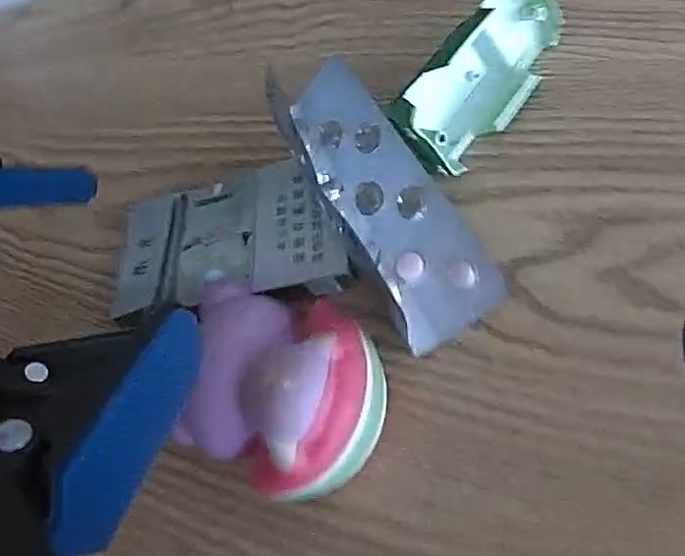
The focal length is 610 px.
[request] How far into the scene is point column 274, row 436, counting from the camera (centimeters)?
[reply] 16.6
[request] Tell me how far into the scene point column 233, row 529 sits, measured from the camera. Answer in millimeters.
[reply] 201
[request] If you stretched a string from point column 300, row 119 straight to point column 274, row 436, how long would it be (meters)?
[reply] 0.106
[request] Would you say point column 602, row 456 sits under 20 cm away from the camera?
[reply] Yep.
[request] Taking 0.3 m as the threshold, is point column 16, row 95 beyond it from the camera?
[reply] Yep.
